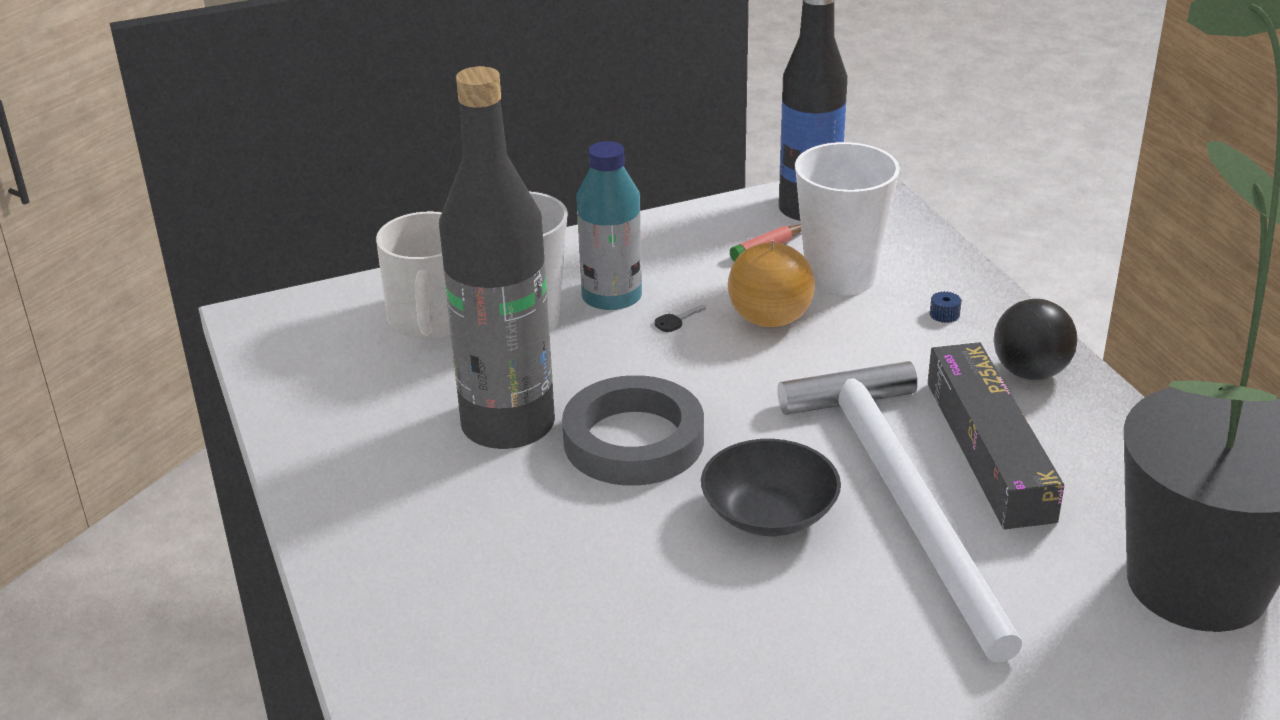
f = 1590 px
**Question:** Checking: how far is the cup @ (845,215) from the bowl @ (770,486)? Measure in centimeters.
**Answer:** 28 centimetres.

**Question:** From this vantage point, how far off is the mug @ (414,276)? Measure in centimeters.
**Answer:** 134 centimetres.

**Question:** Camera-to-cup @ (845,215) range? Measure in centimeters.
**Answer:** 136 centimetres.

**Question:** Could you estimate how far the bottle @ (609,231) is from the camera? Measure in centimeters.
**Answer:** 136 centimetres.

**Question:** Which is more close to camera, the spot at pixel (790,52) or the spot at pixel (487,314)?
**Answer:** The spot at pixel (487,314).

